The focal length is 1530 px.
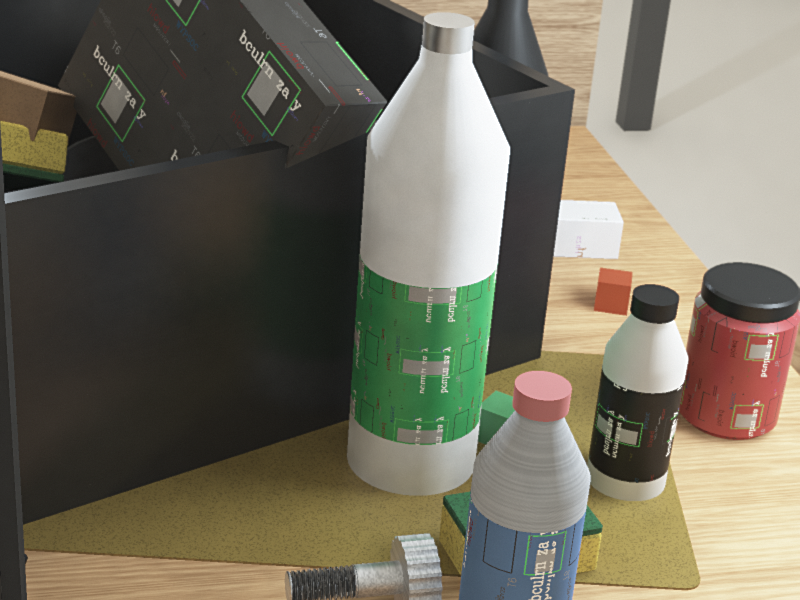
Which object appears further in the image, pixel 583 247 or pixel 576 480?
pixel 583 247

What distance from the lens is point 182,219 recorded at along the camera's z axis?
92.9 centimetres

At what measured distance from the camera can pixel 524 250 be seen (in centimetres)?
112.4

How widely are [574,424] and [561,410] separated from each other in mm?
312

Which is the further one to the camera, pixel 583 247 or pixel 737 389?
pixel 583 247

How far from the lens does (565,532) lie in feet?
2.68

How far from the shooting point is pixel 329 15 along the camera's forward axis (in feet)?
4.25

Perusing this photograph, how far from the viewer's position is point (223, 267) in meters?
0.96

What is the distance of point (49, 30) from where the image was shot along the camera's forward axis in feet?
4.11

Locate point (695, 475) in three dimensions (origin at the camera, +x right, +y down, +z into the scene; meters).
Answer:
(0.205, 0.121, 1.060)

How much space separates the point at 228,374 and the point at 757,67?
3.00m

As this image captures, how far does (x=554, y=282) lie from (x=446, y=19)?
44.0cm

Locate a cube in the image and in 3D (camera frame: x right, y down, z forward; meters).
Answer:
(613, 291), at (0.175, -0.007, 1.254)

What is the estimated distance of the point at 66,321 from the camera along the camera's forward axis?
91.0 cm

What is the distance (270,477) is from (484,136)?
276mm

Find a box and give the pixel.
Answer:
(215,80)

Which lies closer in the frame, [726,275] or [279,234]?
[279,234]

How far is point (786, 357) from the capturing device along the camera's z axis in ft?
3.54

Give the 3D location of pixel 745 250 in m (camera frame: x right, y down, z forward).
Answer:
(0.637, -0.091, 2.822)
